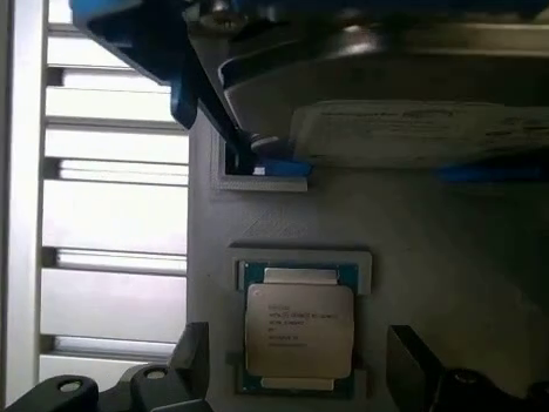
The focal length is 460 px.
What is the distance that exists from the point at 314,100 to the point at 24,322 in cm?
19.2

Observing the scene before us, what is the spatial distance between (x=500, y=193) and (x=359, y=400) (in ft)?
0.33

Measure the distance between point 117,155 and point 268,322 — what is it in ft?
0.32

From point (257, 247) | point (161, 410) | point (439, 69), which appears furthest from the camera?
point (257, 247)

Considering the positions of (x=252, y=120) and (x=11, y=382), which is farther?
(x=11, y=382)

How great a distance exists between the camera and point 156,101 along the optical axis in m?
0.20

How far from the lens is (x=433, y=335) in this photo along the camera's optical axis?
0.637ft

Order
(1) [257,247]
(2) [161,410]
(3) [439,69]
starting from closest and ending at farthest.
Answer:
(3) [439,69] < (2) [161,410] < (1) [257,247]

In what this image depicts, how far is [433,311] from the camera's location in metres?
0.19

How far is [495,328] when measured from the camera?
0.635 ft

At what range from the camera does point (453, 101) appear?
0.230 ft

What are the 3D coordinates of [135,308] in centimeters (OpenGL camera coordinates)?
(-6.2, -4.5, -20.3)

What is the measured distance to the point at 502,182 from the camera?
0.17 metres

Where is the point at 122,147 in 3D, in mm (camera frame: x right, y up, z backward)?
(-67, 26, -200)

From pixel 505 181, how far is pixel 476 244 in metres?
0.03

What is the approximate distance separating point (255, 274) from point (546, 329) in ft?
0.40

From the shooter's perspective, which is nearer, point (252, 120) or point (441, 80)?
point (441, 80)

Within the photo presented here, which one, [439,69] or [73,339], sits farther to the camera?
[73,339]

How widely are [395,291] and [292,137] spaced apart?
109 mm

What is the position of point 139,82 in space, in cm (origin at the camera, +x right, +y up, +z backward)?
(-5.9, 5.4, -19.8)

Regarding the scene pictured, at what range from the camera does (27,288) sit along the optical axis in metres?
0.20

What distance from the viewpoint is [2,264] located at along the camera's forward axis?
0.670 feet

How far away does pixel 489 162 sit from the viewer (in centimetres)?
16.8
